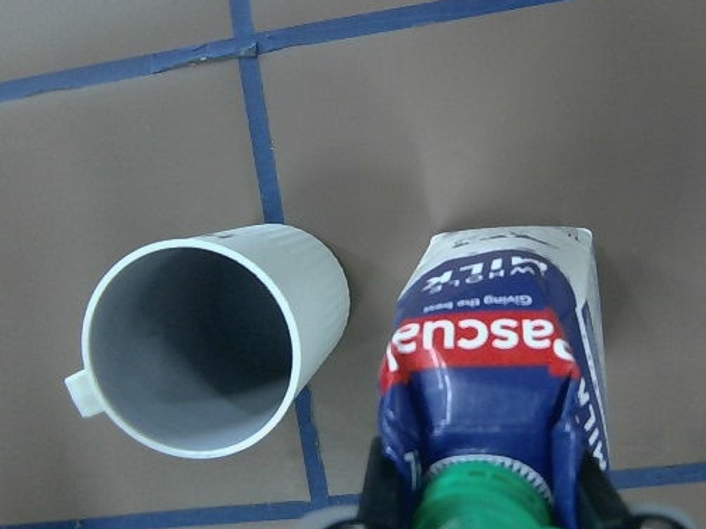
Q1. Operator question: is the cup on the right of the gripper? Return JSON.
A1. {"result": false}

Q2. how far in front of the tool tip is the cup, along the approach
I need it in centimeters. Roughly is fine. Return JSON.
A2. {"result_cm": 16}

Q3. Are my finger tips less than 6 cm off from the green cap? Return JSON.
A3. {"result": true}

